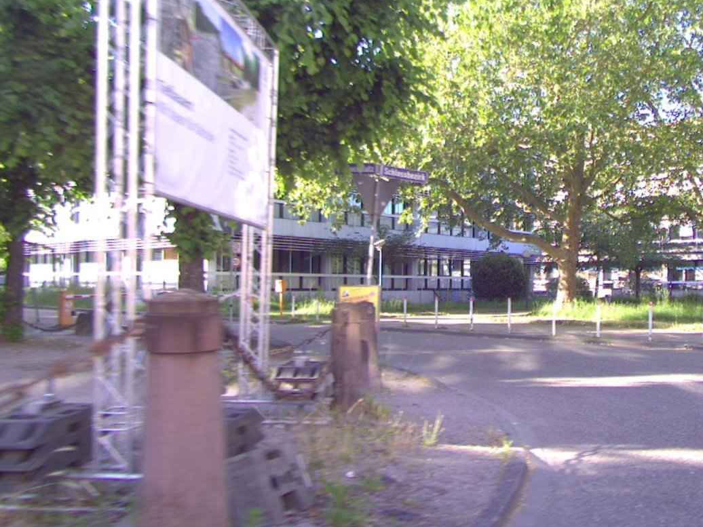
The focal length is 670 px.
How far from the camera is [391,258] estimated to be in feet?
119

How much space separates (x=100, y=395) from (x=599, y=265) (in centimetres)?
6184

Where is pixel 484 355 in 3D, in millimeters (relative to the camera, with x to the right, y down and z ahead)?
(2594, 1718, 12822)

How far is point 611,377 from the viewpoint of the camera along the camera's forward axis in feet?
31.5

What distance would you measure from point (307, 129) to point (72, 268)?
3848 centimetres

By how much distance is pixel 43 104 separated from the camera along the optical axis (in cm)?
787

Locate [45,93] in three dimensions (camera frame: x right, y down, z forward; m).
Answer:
(-3.21, -1.74, 7.78)

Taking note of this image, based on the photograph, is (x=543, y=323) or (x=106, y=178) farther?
(x=543, y=323)

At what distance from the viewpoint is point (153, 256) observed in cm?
412

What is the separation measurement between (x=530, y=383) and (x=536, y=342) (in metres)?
6.34

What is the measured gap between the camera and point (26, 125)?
8212 millimetres

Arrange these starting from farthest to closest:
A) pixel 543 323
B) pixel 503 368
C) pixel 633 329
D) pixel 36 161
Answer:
1. pixel 543 323
2. pixel 633 329
3. pixel 503 368
4. pixel 36 161

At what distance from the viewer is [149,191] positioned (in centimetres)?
420

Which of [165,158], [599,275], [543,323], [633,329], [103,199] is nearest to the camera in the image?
[103,199]

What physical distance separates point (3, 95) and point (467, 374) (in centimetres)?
687

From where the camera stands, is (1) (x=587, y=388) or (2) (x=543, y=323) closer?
(1) (x=587, y=388)

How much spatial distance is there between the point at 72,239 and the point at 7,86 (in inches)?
1535

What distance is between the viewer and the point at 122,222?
13.4 ft

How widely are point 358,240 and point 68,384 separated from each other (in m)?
27.6

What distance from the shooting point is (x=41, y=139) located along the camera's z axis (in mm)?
7959

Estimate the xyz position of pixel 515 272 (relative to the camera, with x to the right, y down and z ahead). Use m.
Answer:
(10.52, 0.60, 41.92)

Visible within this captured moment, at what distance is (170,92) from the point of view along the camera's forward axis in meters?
4.46

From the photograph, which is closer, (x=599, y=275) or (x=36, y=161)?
(x=36, y=161)
